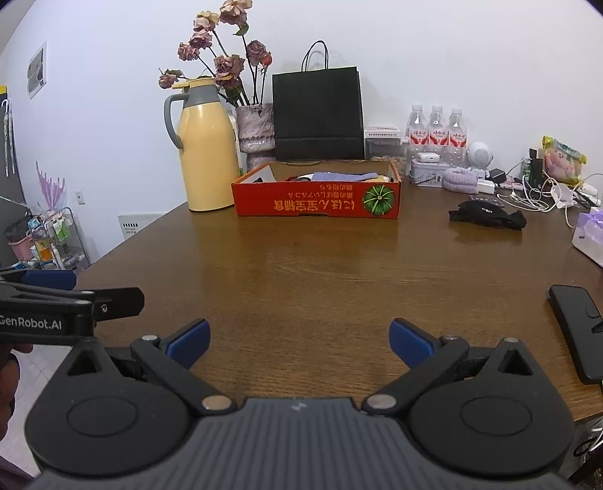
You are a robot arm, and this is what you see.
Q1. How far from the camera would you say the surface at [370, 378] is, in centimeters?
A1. 21.2 centimeters

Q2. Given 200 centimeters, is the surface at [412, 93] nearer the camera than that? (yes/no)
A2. Yes

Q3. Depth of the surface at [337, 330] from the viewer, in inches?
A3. 10.5 inches

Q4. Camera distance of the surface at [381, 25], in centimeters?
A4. 60.7 centimeters

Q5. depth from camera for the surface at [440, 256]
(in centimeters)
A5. 37.2 centimeters

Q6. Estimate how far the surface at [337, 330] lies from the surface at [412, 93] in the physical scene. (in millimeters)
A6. 751 millimeters

